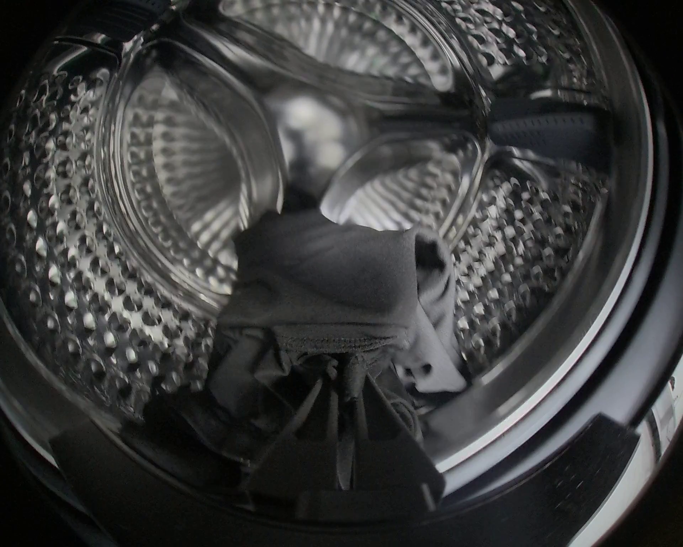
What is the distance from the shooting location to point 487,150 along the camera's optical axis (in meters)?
0.205

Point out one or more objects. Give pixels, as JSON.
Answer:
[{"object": "washing machine drum", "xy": [86, 236]}, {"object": "dark garment", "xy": [333, 279]}]

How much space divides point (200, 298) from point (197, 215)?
0.104m

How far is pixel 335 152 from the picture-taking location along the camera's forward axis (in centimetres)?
15.6

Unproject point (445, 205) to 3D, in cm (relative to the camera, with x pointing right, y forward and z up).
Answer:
(17.0, 26.4, 11.0)

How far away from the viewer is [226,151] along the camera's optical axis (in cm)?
13.8

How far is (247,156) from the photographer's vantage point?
0.467 feet

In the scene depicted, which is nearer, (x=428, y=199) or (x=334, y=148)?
(x=334, y=148)

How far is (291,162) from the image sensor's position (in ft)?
0.493

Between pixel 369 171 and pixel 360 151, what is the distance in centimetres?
2.4

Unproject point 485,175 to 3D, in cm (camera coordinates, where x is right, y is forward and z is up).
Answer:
(22.6, 22.2, 15.4)

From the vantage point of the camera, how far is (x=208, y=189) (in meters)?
0.158

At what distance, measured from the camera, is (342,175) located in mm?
168

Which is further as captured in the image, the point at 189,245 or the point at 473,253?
the point at 473,253

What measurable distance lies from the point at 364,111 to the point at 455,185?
0.191 meters

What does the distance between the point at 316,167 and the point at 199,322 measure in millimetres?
224

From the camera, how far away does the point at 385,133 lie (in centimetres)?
16.2

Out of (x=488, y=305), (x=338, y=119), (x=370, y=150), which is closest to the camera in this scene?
(x=338, y=119)
